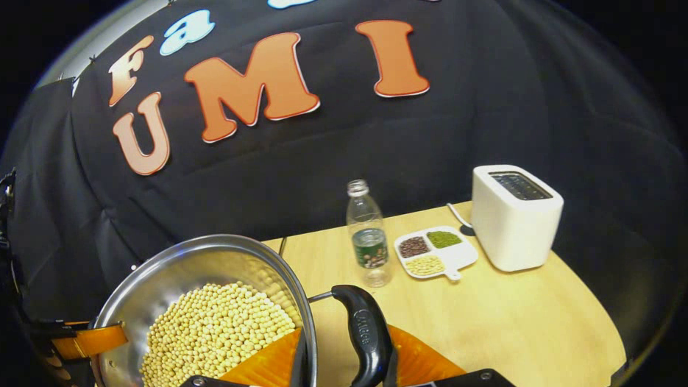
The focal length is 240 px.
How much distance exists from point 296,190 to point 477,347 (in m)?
0.627

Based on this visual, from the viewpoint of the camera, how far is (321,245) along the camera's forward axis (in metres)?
0.597

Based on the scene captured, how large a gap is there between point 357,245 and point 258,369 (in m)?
0.317

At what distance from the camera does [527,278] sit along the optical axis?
0.317 meters

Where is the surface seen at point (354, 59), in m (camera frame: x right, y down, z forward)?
(0.031, -0.422, 0.554)

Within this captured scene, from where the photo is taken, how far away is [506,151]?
2.083 ft

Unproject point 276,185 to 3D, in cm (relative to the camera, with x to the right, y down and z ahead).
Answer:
(-19.9, -3.2, 67.7)

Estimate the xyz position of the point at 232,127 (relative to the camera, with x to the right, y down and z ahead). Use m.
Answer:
(-0.307, -0.219, 0.586)

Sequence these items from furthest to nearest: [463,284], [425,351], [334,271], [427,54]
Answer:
[427,54] → [334,271] → [463,284] → [425,351]

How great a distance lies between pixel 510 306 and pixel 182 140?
91.1cm

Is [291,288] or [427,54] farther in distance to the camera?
[427,54]

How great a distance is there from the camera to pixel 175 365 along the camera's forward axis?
4.83 inches

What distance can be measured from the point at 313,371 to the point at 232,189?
674mm

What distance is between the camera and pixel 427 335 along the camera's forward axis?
28.1cm

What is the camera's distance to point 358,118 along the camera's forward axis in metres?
0.622

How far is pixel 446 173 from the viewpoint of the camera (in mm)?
680

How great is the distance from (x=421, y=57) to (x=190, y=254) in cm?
74.2

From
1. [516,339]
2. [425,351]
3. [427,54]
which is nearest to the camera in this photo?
[425,351]

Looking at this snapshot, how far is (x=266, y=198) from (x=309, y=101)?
34.4 cm

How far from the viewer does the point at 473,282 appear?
14.07 inches

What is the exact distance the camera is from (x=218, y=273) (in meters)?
0.221

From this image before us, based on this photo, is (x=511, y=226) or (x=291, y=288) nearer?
(x=291, y=288)

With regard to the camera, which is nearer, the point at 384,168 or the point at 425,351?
the point at 425,351
